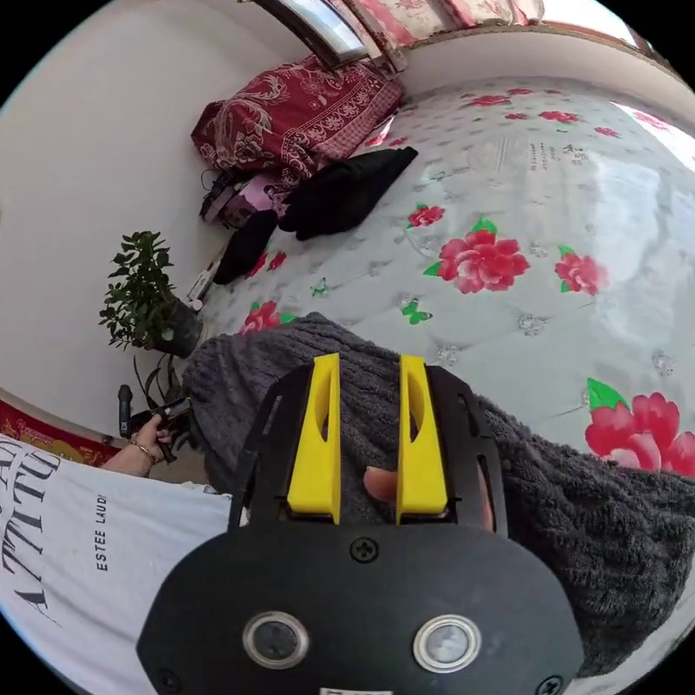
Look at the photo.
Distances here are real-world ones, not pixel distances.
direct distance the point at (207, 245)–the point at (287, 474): 125.9 cm
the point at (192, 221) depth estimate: 92.0 cm
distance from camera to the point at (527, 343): 22.6 cm
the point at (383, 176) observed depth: 50.4 cm
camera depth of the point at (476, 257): 31.3 cm
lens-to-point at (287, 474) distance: 6.5 cm
